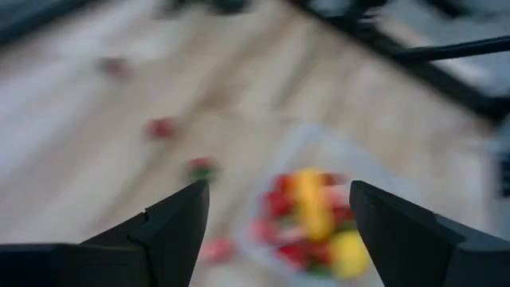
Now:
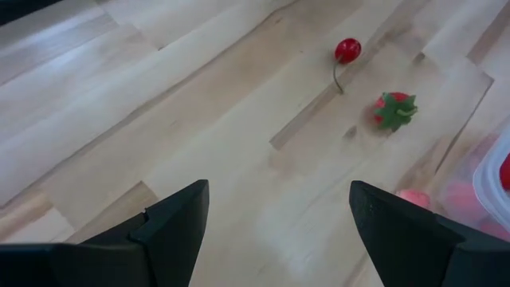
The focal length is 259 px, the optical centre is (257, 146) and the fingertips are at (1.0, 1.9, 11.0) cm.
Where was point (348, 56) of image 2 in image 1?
[163, 133]
